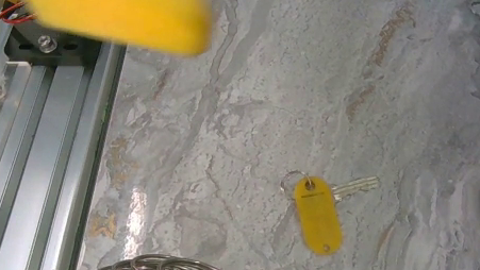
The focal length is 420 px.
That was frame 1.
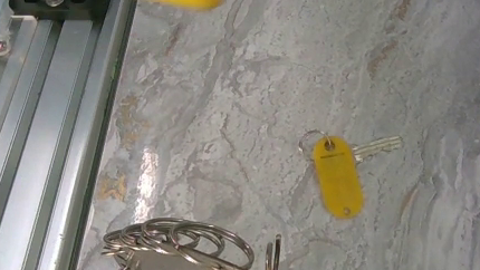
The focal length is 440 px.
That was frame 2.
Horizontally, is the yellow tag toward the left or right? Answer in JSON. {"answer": "right"}
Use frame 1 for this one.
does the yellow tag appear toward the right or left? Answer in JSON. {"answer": "right"}
